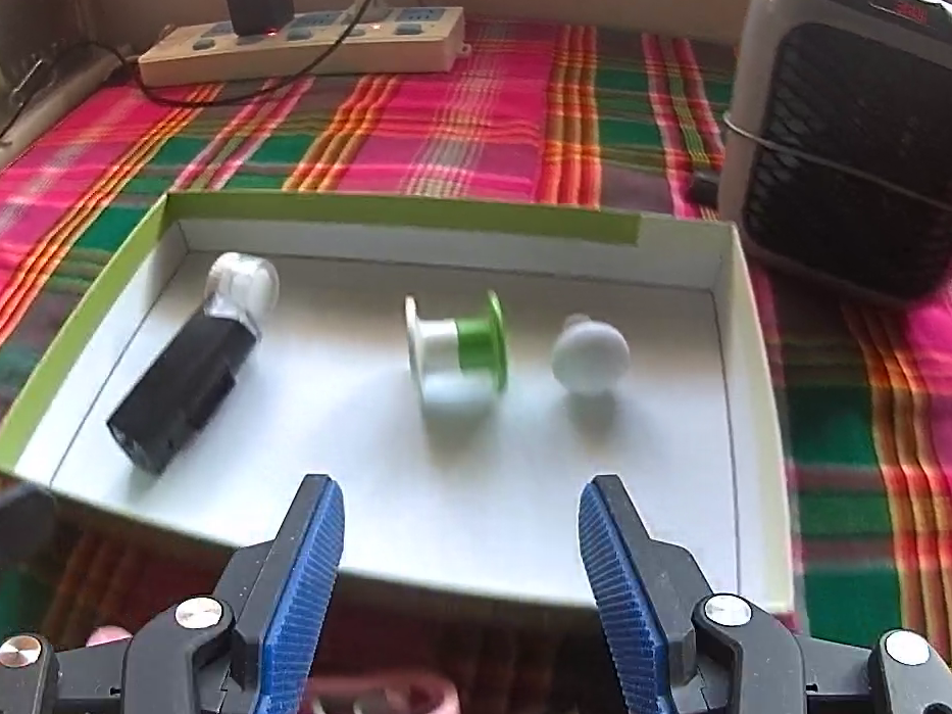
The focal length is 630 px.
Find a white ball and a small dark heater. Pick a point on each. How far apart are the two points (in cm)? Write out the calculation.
White ball: at (588, 354), depth ≈ 19.6 cm
Small dark heater: at (870, 120), depth ≈ 18.1 cm
Gap in the image plane ≈ 13.5 cm
Depth gap = 19.6 - 18.1 = 1.5 cm
Total distance = sqrt(gap in the image plane^2 + depth gap^2) = sqrt(13.5^2 + 1.5^2) = 13.6 cm
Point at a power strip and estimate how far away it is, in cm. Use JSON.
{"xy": [411, 37], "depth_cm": 38.8}
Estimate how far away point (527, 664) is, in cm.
15.3
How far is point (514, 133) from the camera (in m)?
0.34
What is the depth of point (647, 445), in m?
0.20
